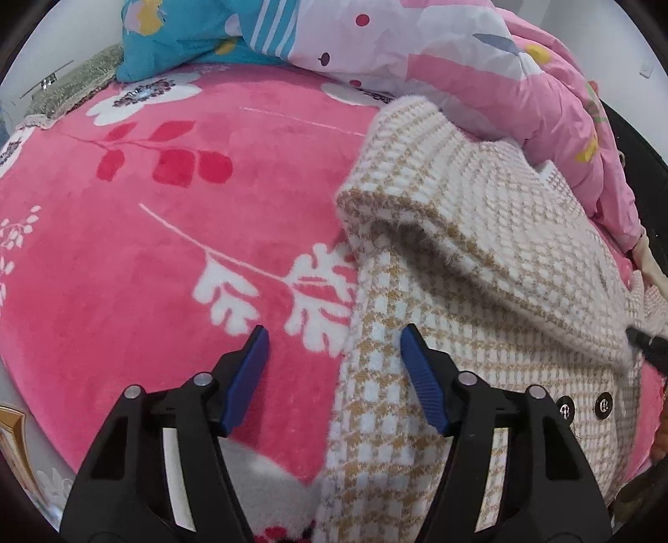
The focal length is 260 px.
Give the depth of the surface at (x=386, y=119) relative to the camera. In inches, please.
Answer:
6.9 inches
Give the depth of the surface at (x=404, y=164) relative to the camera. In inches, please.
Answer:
5.8 inches
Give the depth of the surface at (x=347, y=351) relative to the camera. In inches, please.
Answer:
4.9 inches
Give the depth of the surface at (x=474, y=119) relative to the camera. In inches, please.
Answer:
12.6 inches
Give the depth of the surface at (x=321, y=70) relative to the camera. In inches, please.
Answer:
12.6 inches
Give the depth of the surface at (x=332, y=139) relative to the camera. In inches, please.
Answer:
9.5 inches
